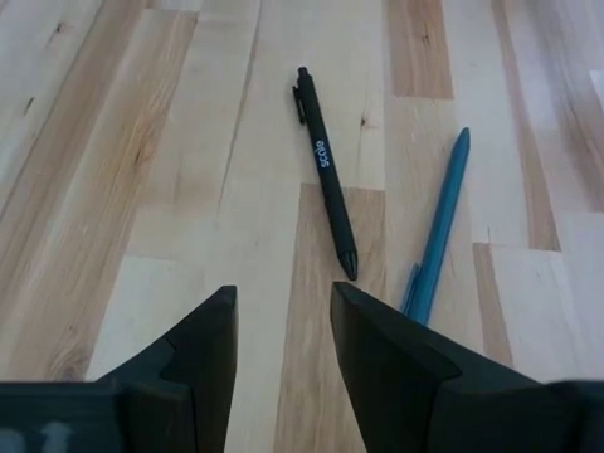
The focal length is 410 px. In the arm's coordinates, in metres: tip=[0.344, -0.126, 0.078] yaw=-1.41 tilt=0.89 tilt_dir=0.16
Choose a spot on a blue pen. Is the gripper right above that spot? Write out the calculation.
Blue pen: at (441, 227)
Spot straight below the gripper: (268, 371)
Gap right in the picture: about 0.091 m
Gap up in the picture: about 0.069 m
Picture right, in the arm's axes = (cos(yaw), sin(yaw)) = (cos(-1.41), sin(-1.41)) = (0.160, -0.987)
Picture up, in the arm's axes = (-sin(yaw), cos(yaw)) = (0.987, 0.160)
Move = gap right * picture right + gap up * picture up = 0.091 * (0.160, -0.987) + 0.069 * (0.987, 0.160) = (0.083, -0.079) m
Goal = tip + move = (0.344, -0.126) + (0.083, -0.079) = (0.427, -0.205) m
Length of the move = sqrt(0.083^2 + (-0.079)^2) = 0.115 m
Lined up (within 0.02 m)? 0.115 >= 0.02, so no
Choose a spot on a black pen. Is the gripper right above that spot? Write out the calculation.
Black pen: at (327, 178)
Spot straight below the gripper: (268, 371)
Gap right in the picture: about 0.035 m
Gap up in the picture: about 0.100 m
Picture right, in the arm's axes = (cos(yaw), sin(yaw)) = (cos(-1.41), sin(-1.41)) = (0.160, -0.987)
Picture up, in the arm's axes = (-sin(yaw), cos(yaw)) = (0.987, 0.160)
Move = gap right * picture right + gap up * picture up = 0.035 * (0.160, -0.987) + 0.100 * (0.987, 0.160) = (0.104, -0.019) m
Goal = tip + move = (0.344, -0.126) + (0.104, -0.019) = (0.448, -0.145) m
Length of the move = sqrt(0.104^2 + (-0.019)^2) = 0.106 m
Lined up (within 0.02 m)? 0.106 >= 0.02, so no
